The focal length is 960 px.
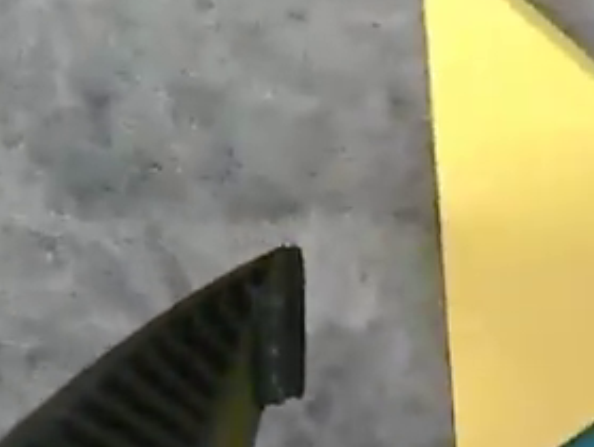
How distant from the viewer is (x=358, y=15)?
0.136 meters

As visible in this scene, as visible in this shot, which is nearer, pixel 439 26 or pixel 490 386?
pixel 439 26

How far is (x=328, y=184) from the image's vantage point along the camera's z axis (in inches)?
5.96

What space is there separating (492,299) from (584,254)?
1.6cm

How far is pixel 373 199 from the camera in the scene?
0.152 m

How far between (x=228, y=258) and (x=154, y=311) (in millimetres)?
18

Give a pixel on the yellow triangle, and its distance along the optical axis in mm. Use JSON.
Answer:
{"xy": [563, 235], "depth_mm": 141}

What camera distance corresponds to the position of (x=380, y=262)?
15.9 centimetres

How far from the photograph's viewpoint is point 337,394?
0.574 feet

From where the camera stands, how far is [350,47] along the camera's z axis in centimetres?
13.9

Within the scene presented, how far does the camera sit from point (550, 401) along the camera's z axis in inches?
6.18

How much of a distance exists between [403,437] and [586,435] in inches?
1.26

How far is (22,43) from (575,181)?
0.274ft

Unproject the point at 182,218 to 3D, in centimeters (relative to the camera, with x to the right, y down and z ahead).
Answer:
(-1.9, -0.1, 15.8)

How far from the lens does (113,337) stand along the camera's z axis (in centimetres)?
17.2

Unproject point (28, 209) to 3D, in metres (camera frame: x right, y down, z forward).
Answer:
(-0.043, -0.002, 0.159)

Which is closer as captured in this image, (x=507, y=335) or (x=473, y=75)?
(x=473, y=75)
